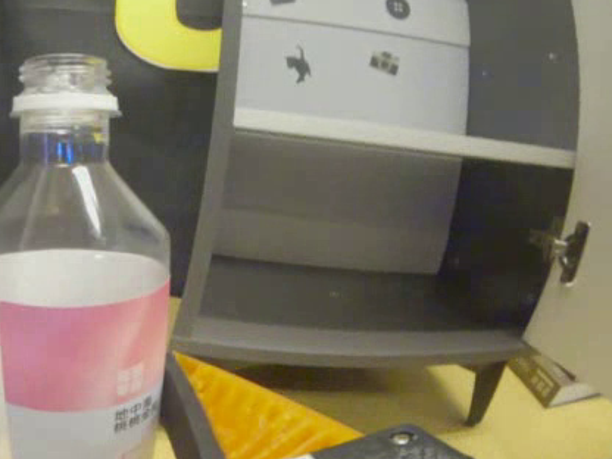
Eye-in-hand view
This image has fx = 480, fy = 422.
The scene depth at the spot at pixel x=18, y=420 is 95 mm.
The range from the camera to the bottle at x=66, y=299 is 93 mm.
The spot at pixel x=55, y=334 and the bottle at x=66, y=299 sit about 10 mm from each other.
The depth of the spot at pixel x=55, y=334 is 93 mm.
